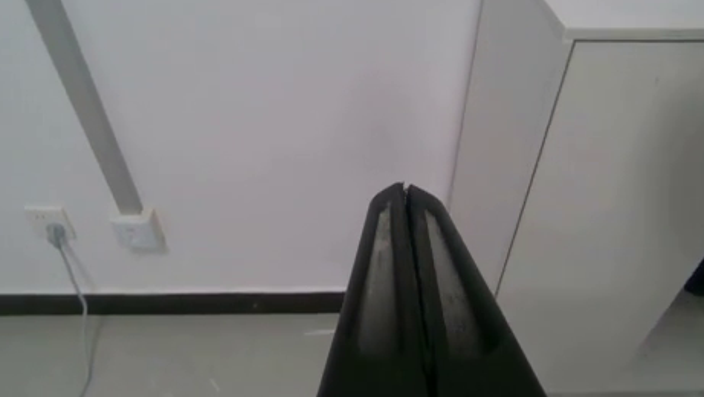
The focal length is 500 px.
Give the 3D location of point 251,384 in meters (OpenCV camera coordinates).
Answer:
(-0.230, 0.420, 1.111)

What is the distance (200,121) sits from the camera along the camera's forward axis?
88.0cm

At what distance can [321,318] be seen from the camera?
122.3 centimetres

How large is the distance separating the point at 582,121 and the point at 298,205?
61.8cm

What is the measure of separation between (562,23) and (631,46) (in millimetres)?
68

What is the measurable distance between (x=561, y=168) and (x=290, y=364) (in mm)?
817

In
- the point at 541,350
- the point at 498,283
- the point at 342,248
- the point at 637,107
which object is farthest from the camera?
the point at 342,248

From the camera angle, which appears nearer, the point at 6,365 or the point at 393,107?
the point at 393,107

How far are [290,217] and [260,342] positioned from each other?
0.349 m

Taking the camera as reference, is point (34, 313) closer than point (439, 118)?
No

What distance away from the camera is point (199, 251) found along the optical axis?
110.2cm

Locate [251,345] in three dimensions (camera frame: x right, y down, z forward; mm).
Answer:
(-241, 350, 1173)

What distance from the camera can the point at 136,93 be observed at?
84.7 cm

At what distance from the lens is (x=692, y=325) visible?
1.027m

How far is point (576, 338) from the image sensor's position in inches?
31.49

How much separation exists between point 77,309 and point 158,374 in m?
0.284

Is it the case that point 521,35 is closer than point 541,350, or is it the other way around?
point 521,35

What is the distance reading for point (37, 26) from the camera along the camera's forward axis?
0.750m

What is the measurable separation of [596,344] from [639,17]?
22.17 inches

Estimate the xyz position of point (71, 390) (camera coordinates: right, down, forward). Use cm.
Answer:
(-63.2, 43.1, 110.5)

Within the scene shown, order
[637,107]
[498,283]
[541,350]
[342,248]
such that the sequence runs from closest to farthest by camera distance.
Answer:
[637,107] → [498,283] → [541,350] → [342,248]

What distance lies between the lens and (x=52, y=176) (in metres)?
0.958

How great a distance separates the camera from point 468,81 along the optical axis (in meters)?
0.829
